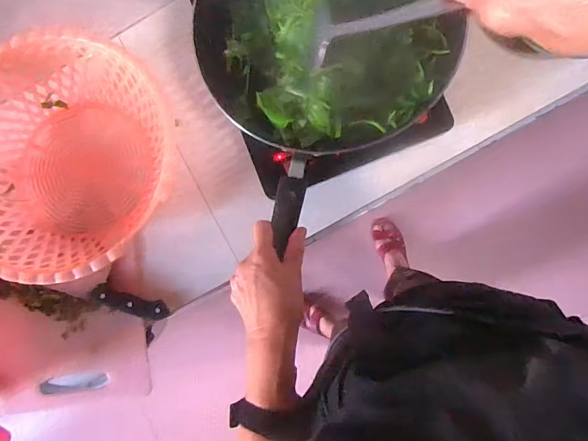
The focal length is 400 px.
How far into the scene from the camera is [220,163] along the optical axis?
2.076ft

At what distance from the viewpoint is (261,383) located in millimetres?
373

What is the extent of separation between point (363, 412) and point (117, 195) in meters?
0.494

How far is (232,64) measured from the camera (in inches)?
21.30

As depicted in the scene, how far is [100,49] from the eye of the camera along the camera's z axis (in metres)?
0.536

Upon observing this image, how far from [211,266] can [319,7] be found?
15.61 inches

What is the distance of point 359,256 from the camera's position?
1360 mm

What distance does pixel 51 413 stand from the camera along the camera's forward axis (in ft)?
4.856

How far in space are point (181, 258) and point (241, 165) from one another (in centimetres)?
17.4

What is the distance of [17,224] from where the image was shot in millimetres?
592

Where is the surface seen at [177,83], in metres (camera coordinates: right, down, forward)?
(-0.190, -0.221, 0.638)

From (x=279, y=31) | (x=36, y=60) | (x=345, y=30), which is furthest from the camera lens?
(x=36, y=60)

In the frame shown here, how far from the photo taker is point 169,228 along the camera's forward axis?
618 mm

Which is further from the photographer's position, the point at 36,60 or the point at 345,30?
the point at 36,60

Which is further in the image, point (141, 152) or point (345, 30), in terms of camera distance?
point (141, 152)

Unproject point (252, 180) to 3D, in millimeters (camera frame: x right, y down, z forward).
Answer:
(-66, -63, 630)

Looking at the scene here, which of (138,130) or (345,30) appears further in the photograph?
(138,130)

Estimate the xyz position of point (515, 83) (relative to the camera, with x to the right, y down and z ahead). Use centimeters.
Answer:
(31.8, -19.8, 59.5)

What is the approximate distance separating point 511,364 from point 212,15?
1.628 ft

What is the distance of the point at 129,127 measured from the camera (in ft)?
2.027

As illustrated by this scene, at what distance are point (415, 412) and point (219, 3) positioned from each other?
1.665 feet

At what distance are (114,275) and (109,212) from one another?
10.0 cm

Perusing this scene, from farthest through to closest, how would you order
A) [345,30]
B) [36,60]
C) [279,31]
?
[36,60]
[279,31]
[345,30]
